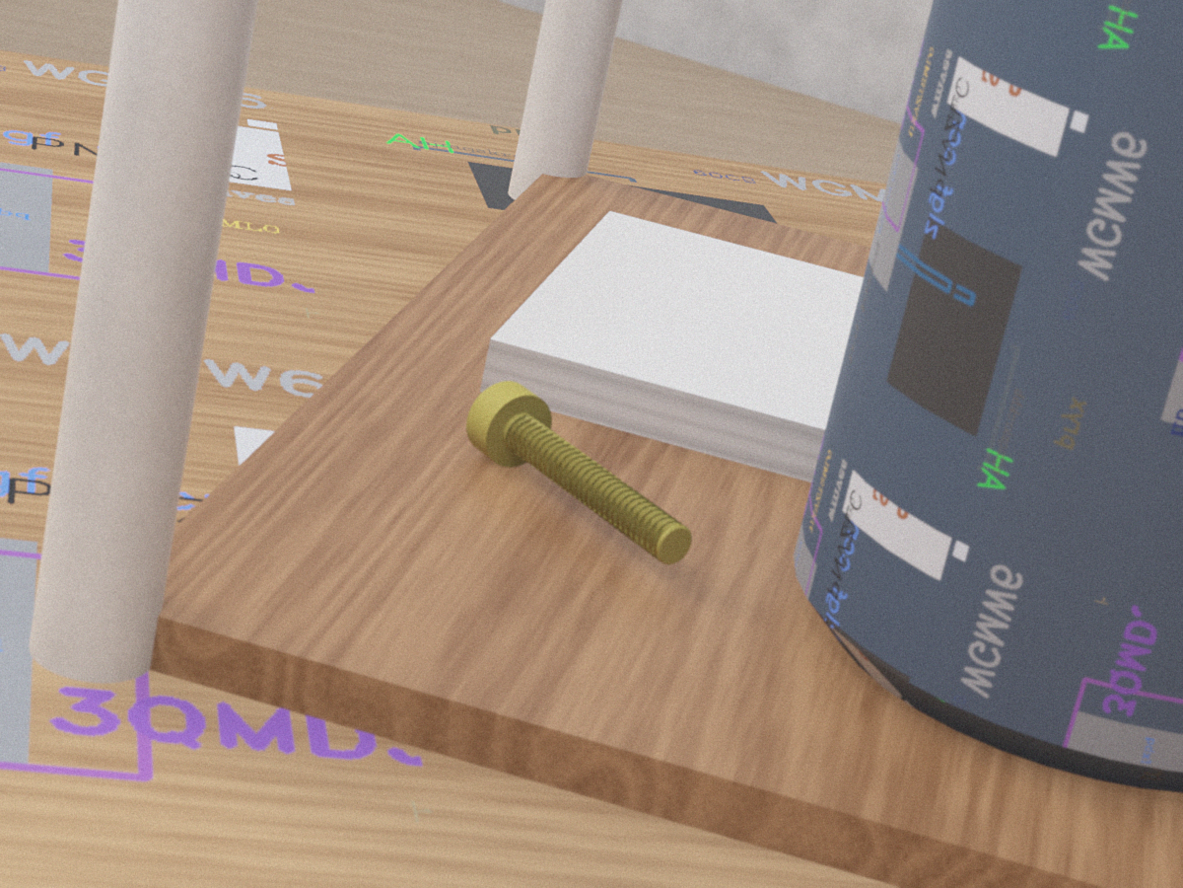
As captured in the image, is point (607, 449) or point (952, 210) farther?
point (607, 449)

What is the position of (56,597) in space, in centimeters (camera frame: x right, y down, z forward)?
(-6.3, 1.8, 31.1)

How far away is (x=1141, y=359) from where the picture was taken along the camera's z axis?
0.303 meters

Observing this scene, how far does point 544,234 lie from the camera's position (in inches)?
19.46

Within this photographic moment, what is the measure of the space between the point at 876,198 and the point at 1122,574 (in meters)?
0.294

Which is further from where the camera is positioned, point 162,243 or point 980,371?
point 980,371

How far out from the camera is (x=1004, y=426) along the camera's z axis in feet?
1.028

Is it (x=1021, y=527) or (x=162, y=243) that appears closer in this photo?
(x=162, y=243)

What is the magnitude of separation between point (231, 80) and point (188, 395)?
0.038m

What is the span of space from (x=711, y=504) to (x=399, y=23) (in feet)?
10.593

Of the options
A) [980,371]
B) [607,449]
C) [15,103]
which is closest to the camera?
[980,371]

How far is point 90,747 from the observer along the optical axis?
29.9 centimetres

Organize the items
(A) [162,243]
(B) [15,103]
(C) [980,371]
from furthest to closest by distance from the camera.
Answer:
(B) [15,103], (C) [980,371], (A) [162,243]

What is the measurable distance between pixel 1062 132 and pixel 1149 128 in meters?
0.011

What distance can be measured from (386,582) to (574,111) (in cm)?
20.9

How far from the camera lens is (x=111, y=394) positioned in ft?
0.985

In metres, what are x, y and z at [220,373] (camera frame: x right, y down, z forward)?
(-0.058, -0.011, 0.415)

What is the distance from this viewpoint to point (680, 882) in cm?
29.8

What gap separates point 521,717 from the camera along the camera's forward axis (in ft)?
1.022

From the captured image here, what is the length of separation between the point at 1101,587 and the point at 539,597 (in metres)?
0.074

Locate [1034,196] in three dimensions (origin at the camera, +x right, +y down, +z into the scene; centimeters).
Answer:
(5.1, -2.9, 30.6)

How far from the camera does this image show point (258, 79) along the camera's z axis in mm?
3134

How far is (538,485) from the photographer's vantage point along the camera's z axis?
0.379 metres
